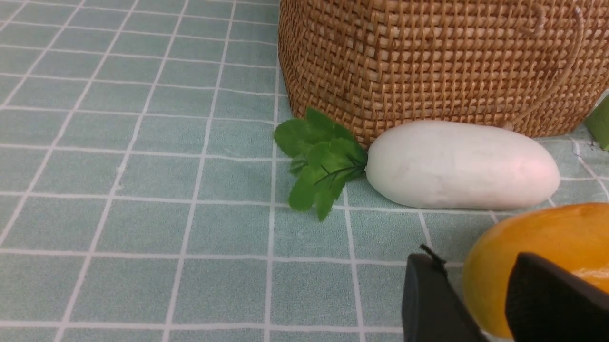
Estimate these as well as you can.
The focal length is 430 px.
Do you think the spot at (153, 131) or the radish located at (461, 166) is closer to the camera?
radish located at (461, 166)
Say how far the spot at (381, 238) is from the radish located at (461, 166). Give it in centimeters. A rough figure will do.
6
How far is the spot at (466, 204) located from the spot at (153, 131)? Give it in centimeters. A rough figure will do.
21
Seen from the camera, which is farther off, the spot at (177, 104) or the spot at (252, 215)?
spot at (177, 104)
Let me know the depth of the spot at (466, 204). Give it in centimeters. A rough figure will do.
26
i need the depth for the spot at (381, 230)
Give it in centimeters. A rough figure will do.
26
